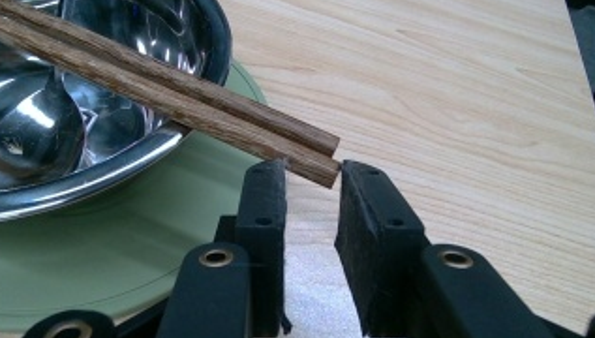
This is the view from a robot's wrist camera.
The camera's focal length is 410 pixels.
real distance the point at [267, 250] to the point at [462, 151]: 6 inches
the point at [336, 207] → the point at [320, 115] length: 2 inches
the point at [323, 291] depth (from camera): 6 inches
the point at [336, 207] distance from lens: 7 inches
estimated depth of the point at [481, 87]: 9 inches
